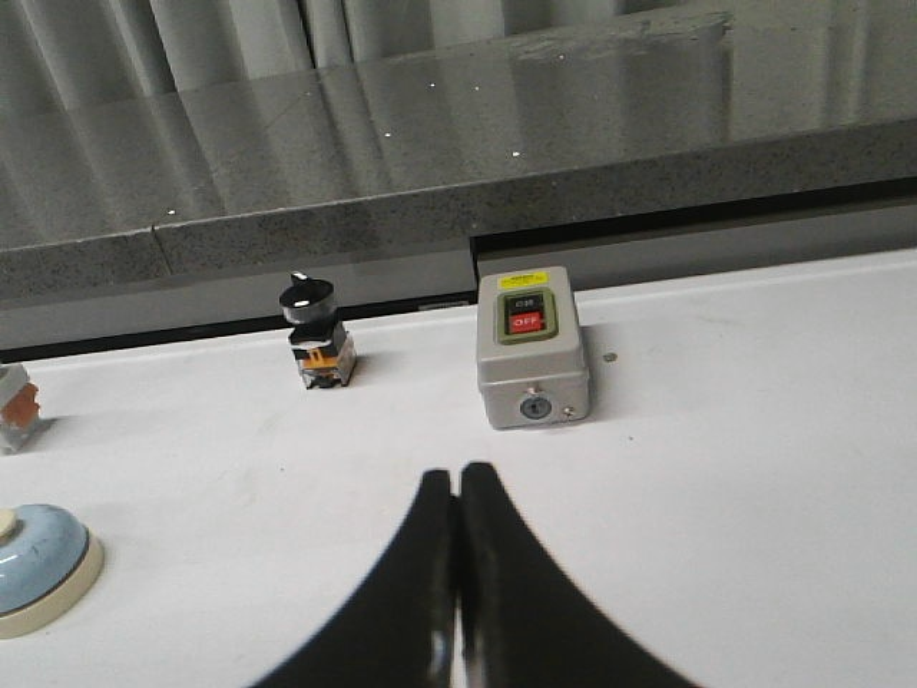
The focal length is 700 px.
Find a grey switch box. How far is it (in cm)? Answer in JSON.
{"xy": [533, 373], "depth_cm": 37.2}
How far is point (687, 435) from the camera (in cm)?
36.7
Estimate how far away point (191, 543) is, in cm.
36.3
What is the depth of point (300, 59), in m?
1.028
